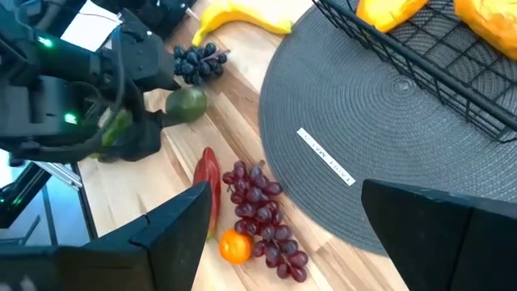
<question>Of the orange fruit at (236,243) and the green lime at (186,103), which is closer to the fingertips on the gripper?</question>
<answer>the orange fruit</answer>
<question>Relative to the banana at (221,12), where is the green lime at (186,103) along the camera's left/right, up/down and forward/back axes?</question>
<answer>left: 2.0 inches, then down: 6.4 inches, then back: 1.3 inches</answer>
